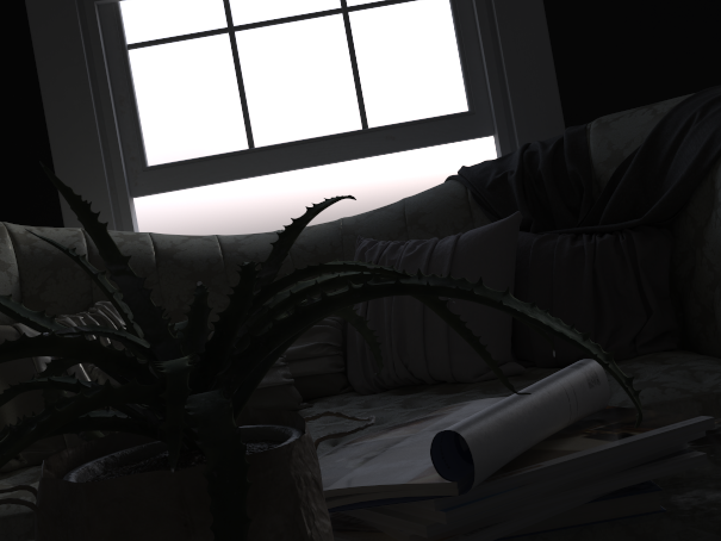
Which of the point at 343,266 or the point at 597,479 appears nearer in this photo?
the point at 343,266

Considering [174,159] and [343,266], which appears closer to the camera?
[343,266]

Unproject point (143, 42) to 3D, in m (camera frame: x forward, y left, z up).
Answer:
(3.88, 0.80, 0.84)

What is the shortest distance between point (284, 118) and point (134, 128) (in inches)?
21.8

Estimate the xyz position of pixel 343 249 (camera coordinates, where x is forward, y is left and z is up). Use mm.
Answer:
(3302, 52, 66)

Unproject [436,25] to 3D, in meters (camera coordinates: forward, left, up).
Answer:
(3.91, -0.28, 0.91)

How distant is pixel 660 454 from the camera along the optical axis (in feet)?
3.45

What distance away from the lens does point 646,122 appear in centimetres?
306

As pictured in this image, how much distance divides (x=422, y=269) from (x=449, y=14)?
4.49ft

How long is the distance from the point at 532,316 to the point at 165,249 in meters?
2.76

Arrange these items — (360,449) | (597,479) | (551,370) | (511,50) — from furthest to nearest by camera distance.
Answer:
(511,50), (551,370), (360,449), (597,479)

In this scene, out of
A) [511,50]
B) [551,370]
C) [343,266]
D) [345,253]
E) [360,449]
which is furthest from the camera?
[511,50]

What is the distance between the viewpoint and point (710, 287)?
275 cm

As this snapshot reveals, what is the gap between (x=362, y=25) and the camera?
390 centimetres

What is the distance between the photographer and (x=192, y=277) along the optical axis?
10.7 ft

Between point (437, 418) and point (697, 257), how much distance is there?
6.05ft

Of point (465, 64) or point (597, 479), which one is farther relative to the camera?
point (465, 64)

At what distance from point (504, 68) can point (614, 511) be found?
297 cm

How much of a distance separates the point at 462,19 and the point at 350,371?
152 centimetres

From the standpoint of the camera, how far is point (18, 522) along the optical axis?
230 cm

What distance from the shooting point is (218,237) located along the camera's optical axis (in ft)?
11.2

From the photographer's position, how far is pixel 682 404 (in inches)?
91.4

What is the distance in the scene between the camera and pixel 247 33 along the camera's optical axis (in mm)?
3892
